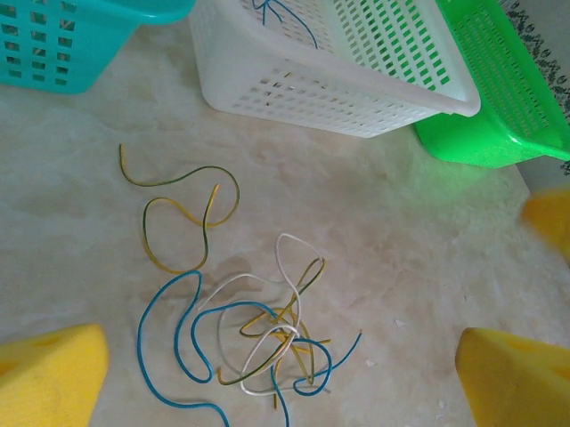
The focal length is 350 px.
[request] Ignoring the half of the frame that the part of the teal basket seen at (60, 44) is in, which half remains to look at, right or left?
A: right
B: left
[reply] A: right
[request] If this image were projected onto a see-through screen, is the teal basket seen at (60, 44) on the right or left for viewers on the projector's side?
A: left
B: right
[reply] A: left
